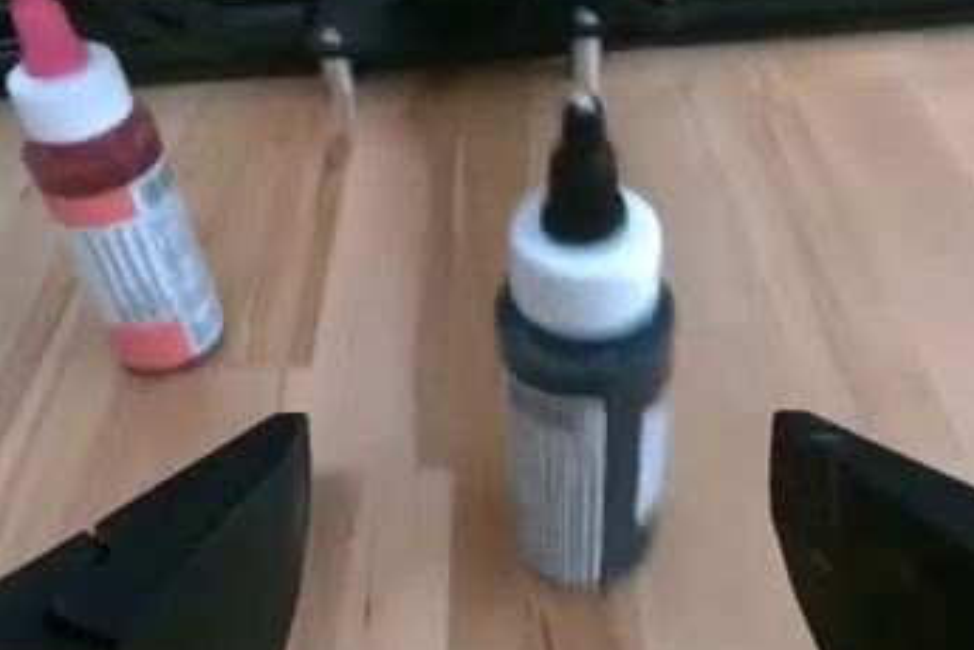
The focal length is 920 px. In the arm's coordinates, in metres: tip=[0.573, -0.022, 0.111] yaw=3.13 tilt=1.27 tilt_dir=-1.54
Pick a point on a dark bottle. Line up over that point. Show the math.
Dark bottle: at (588, 385)
Going straight down, the gripper lands: below the image
Offset right in the image ≈ 0.007 m
Offset up in the image ≈ 0.045 m
Image right, in the arm's axes = (cos(yaw), sin(yaw)) = (cos(3.13), sin(3.13)) = (-1.000, 0.012)
Image up, in the arm's axes = (-sin(yaw), cos(yaw)) = (-0.012, -1.000)
Move = offset right · image right + offset up · image up = 0.007 · (-1.000, 0.012) + 0.045 · (-0.012, -1.000) = (-0.008, -0.045) m
Goal = tip + move = (0.573, -0.022) + (-0.008, -0.045) = (0.565, -0.067) m
Length of the move = √((-0.008)² + (-0.045)²) = 0.046 m
Lined up before the move (within 0.02 m)? 0.046 ≥ 0.02, so no
